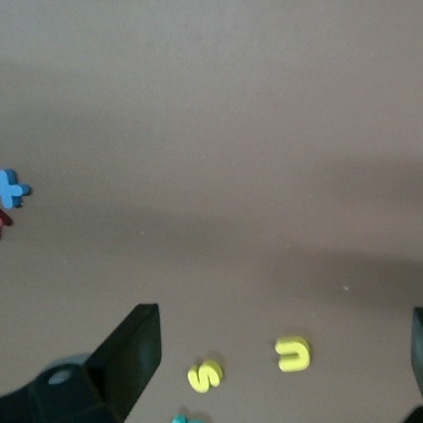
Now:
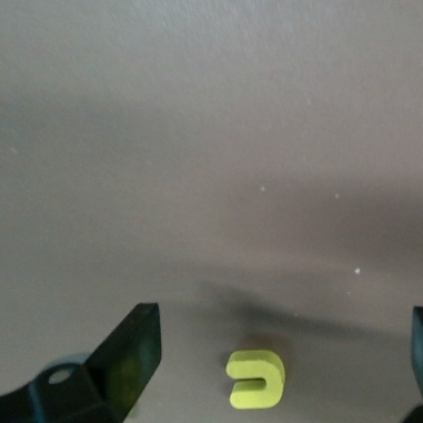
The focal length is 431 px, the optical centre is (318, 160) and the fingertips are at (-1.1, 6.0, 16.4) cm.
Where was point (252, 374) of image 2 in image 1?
[290, 351]
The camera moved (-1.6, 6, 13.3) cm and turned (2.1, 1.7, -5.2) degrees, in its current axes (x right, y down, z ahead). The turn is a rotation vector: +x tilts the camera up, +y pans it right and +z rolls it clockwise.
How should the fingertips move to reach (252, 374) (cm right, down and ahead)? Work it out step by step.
Match in image 1: (290, 351)
Lens distortion: small
With the camera's turn undone = (290, 351) rotated by (-2.1, -1.7, 5.2) degrees = (258, 367)
Shift in y = 367 - 374 = -7 px, too small to triangulate
Estimated depth ≈ 18.8 cm
Right of the camera = (x - centre x) * depth / focal length = (252 - 318) * 18.8 / 431 = -2.9 cm
Down from the camera = (y - centre y) * depth / focal length = (374 - 160) * 18.8 / 431 = 9.3 cm
From the fingertips = (right, down, depth) - fingertips = (-2.9, 9.3, 18.8) - (-1.1, 6.0, 16.4) = (-1.8, 3.3, 2.4) cm
Would closing now pinch that exact spot? no
